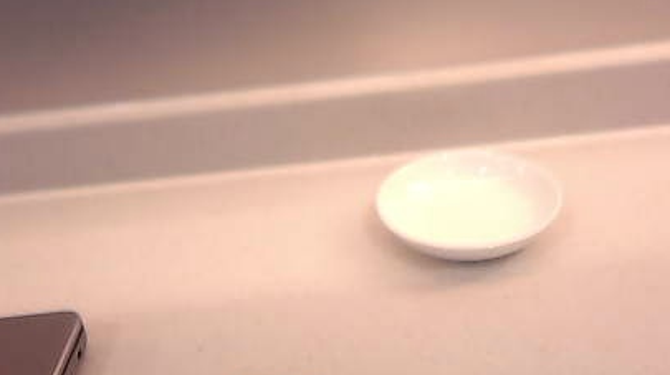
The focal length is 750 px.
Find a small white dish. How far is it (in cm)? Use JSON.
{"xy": [472, 205], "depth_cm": 44.2}
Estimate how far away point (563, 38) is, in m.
0.493
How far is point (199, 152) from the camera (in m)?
0.513
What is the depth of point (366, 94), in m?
0.494
